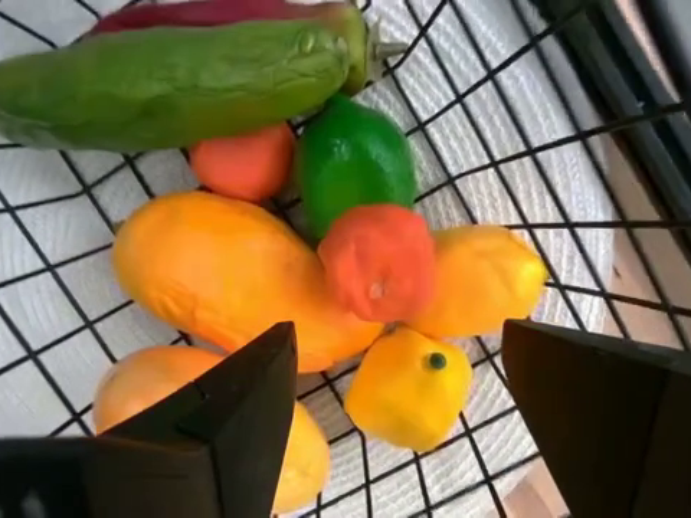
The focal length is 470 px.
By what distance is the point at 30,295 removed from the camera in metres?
0.241

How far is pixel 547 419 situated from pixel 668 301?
181mm

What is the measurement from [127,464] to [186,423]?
2.0 cm

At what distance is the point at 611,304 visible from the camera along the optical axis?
22.0cm

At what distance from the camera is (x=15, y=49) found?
22.2 cm

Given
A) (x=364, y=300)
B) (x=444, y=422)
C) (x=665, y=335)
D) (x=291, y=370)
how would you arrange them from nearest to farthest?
(x=291, y=370) < (x=364, y=300) < (x=444, y=422) < (x=665, y=335)

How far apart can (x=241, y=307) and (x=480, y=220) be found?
0.117 meters

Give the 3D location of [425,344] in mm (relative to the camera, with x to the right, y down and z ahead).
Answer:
(31, 33, 180)

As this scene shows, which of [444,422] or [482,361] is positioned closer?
[444,422]

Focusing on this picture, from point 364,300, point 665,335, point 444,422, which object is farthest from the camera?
point 665,335

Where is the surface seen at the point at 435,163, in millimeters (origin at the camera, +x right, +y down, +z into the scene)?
(42, -45, 217)

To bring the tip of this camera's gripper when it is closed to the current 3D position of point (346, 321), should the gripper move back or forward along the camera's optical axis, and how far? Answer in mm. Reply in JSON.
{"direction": "forward", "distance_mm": 72}

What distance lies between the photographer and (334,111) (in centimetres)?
18.1

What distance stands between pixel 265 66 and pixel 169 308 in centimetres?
9.6

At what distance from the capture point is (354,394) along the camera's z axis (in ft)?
0.625

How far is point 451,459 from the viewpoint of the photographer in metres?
0.242

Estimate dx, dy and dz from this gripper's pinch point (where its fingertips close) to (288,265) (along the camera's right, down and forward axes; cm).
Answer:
(-3.5, -1.6, 7.0)

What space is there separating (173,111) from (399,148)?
83 millimetres

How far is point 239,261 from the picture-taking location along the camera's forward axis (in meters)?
0.176

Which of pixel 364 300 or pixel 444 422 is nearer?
pixel 364 300

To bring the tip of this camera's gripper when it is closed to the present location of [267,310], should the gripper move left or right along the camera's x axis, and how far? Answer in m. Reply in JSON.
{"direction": "left", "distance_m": 0.043}

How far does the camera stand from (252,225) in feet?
0.601

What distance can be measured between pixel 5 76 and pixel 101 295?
0.106 meters

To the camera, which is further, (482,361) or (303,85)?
(482,361)

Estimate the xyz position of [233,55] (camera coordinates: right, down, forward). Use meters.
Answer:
(-0.038, -0.070, 0.161)

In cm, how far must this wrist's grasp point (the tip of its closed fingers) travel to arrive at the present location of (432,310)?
7.8

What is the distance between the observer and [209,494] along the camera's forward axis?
0.188 feet
